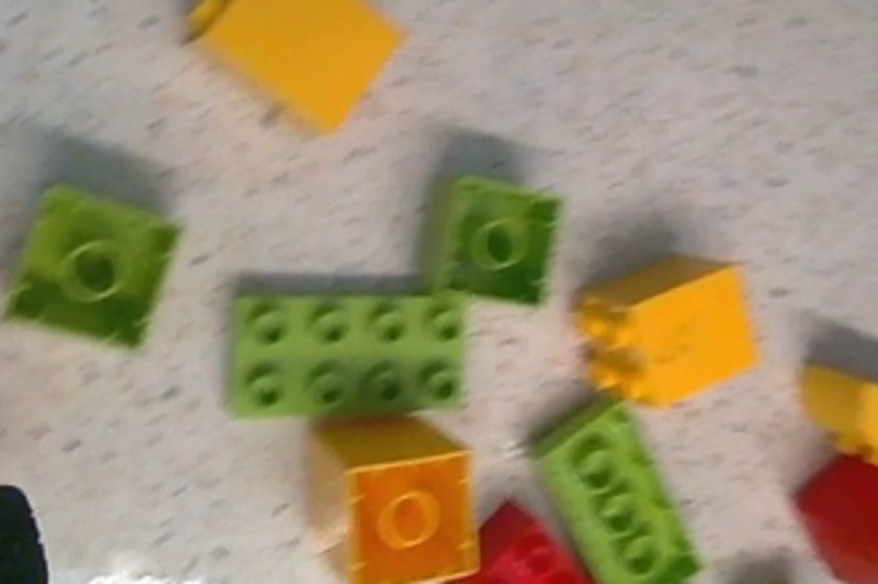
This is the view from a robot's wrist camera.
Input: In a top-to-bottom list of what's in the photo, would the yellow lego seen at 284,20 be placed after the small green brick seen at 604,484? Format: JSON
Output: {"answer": "no"}
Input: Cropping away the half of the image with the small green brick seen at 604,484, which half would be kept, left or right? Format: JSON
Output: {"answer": "left"}
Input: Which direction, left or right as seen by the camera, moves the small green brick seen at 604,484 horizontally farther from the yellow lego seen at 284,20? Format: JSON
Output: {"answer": "right"}
